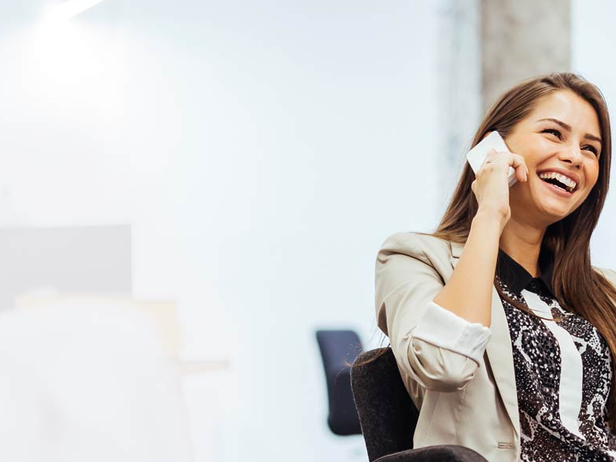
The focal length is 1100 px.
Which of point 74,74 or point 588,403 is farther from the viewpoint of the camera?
point 74,74

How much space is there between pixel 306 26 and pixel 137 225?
1.23 m

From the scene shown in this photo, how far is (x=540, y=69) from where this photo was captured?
486 centimetres

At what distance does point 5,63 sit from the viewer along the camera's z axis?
3074 millimetres

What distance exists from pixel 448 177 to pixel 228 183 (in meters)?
1.56

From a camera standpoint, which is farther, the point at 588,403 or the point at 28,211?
the point at 28,211

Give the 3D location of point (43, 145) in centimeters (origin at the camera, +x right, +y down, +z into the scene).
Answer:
(-76, -24, 311)

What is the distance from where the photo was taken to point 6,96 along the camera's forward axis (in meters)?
3.07

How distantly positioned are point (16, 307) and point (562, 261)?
65.8 inches

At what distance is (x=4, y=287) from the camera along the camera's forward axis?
119 inches

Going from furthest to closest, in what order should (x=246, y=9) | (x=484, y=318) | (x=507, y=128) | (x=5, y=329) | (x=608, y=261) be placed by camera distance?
(x=608, y=261) > (x=246, y=9) > (x=5, y=329) > (x=507, y=128) > (x=484, y=318)

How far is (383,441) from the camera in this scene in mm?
1667

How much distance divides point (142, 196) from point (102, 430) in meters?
0.71

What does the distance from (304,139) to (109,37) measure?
96 centimetres

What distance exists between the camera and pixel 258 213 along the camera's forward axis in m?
3.74

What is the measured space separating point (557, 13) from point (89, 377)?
2823 millimetres

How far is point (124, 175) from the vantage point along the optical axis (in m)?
3.28

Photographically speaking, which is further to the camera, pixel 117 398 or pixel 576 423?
pixel 117 398

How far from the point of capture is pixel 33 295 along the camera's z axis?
10.0 ft

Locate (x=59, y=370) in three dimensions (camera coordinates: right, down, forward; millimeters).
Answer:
(-700, 392, 3050)

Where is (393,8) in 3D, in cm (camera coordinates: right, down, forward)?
(36, -93, 468)

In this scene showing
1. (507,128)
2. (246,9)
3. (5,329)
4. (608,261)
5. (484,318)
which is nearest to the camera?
(484,318)

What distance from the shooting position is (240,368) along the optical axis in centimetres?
366
